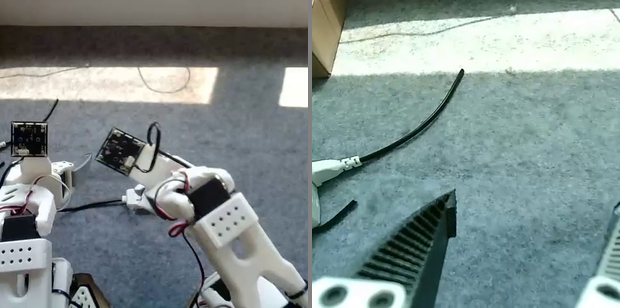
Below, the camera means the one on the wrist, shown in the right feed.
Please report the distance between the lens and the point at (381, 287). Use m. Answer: 0.074
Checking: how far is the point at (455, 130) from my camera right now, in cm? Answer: 24.4
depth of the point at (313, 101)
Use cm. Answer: 27.7
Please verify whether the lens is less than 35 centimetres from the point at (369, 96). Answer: Yes.
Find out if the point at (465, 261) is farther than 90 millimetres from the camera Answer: Yes.
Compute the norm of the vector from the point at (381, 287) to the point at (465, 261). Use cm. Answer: 12.9
